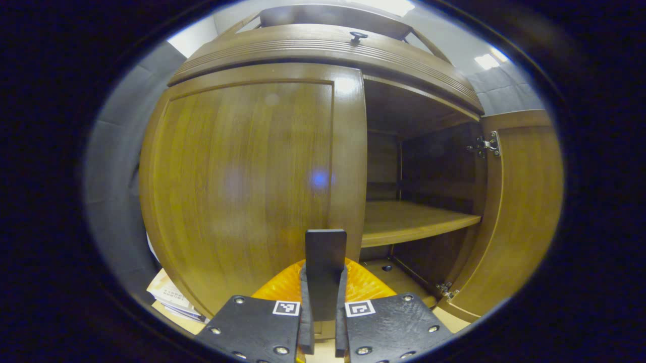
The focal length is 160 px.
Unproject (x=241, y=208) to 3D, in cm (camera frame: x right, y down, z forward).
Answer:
(-7.4, 2.6, 13.5)

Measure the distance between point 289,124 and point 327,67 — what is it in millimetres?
99

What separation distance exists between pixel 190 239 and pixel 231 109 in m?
0.168

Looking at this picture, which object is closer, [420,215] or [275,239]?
[275,239]

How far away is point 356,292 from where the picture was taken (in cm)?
7.9

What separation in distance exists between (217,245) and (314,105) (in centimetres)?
19.1

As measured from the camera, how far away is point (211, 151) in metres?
0.127

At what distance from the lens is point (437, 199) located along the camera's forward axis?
0.358 m

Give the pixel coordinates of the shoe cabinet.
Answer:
(328, 45)

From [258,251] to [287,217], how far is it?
0.052m

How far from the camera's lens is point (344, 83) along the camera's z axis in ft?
0.478

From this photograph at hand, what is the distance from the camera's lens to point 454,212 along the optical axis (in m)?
0.273

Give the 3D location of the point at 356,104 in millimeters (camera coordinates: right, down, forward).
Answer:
(36, -96, 148)

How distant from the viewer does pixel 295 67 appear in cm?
13.8

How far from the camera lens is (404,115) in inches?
11.81

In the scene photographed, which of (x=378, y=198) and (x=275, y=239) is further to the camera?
(x=378, y=198)

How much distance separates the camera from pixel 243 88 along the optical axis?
130 mm

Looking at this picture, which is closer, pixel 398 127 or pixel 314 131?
pixel 314 131
